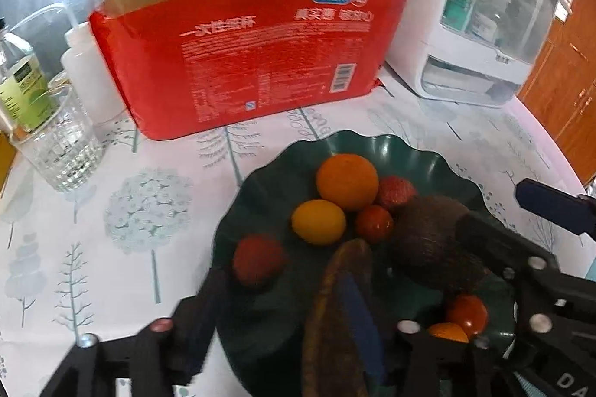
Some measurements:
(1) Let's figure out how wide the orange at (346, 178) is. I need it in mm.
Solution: 46mm
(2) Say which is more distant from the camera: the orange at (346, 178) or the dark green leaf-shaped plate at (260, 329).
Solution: the orange
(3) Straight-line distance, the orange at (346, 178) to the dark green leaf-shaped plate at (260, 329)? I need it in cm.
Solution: 11.6cm
